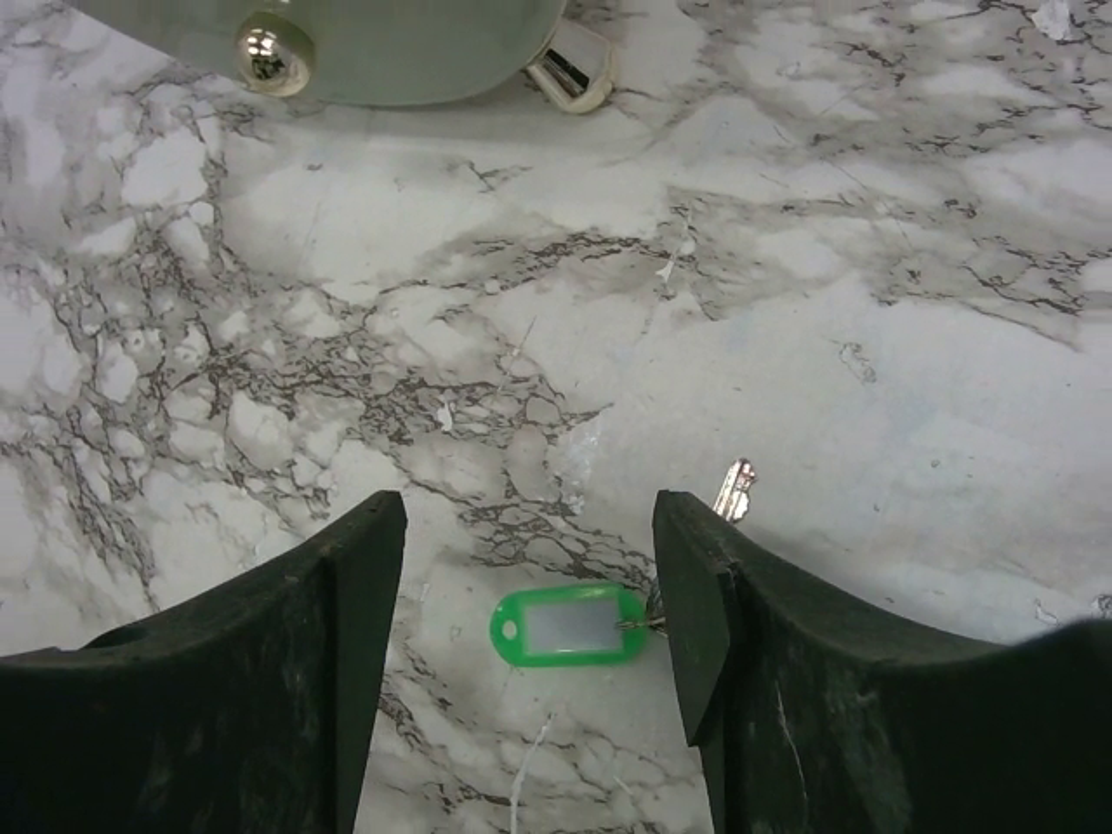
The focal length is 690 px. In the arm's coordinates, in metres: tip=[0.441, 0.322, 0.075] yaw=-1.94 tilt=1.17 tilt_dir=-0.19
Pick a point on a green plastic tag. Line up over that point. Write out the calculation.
Green plastic tag: pixel (574, 624)
Going straight down, the gripper lands at: (610, 526)
Offset right in the image ≈ -0.012 m
Offset up in the image ≈ -0.027 m
Image right, in the arm's axes = (cos(yaw), sin(yaw)) = (cos(-1.94), sin(-1.94)) = (-0.361, -0.933)
Image up, in the arm's axes = (-sin(yaw), cos(yaw)) = (0.933, -0.361)
Move = offset right * image right + offset up * image up = -0.012 * (-0.361, -0.933) + (-0.027) * (0.933, -0.361) = (-0.021, 0.021) m
New position = tip + move = (0.441, 0.322) + (-0.021, 0.021) = (0.420, 0.343) m
Length of the move = sqrt((-0.021)^2 + 0.021^2) = 0.030 m
Lined up before the move (within 0.02 m)? 0.030 >= 0.02, so no
